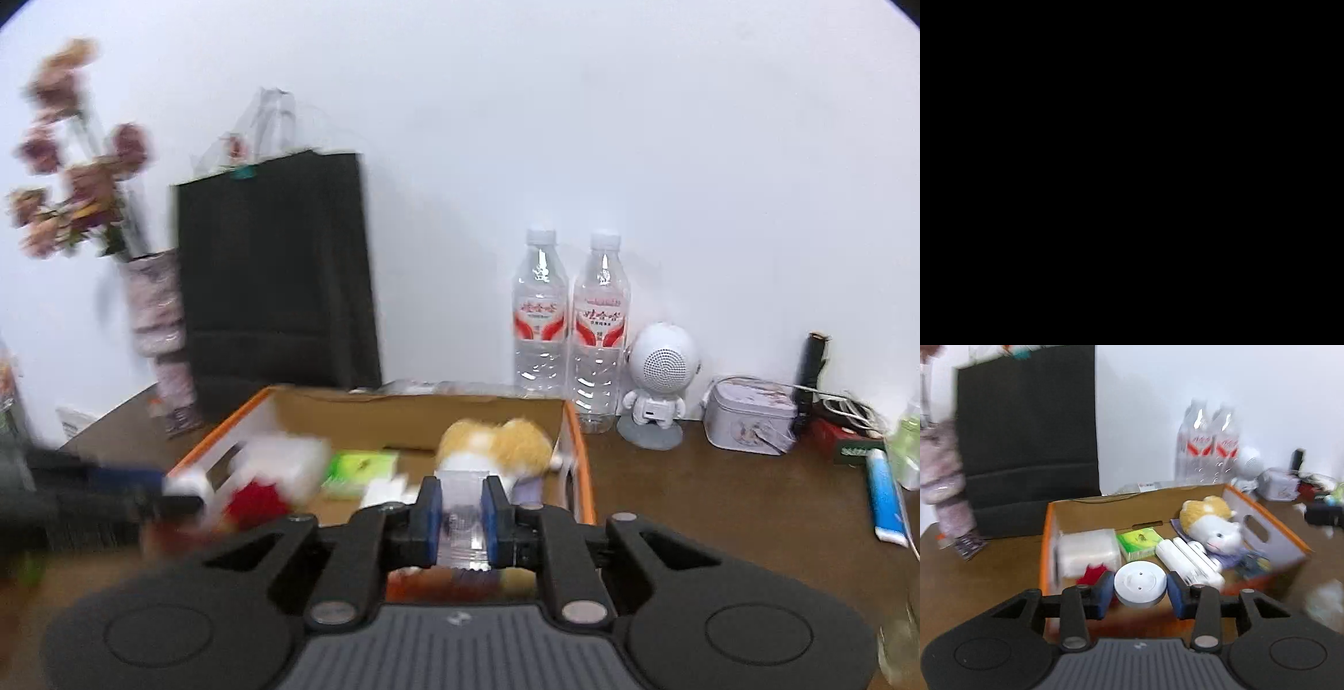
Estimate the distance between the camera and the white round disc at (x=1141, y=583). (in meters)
It's about 0.132 m away.
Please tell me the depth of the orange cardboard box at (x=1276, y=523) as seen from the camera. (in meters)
That's 0.290 m.
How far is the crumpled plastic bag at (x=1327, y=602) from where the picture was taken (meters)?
It's roughly 0.176 m from the lens.
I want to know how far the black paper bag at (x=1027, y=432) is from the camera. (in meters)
Estimated at 0.317 m.
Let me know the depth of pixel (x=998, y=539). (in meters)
That's 0.379 m.
